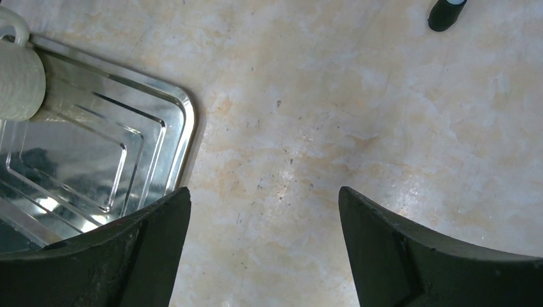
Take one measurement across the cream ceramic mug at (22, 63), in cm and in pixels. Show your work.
Physical span ≈ 13.1 cm
Endpoints: (22, 18), (22, 120)
Span in pixels = 120 - 18 = 102 px
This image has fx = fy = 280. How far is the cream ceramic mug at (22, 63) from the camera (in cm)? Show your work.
Depth = focal length * physical span / span in pixels = 280 * 13.1 / 102 = 36.0 cm
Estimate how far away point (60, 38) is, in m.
0.356
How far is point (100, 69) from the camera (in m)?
0.330
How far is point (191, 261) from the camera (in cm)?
30.1
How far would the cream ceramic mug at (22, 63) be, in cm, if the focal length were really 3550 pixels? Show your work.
Depth = focal length * physical span / span in pixels = 3550 * 13.1 / 102 = 455.9 cm
